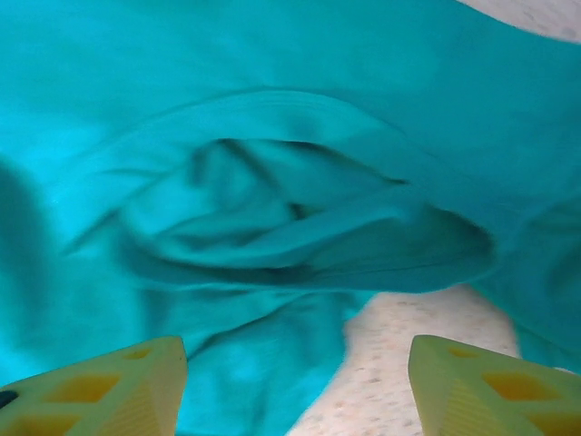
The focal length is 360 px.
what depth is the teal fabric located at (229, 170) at 183 mm.
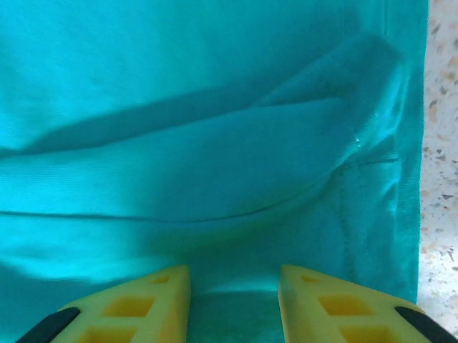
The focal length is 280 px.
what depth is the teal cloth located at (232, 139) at 92 mm.
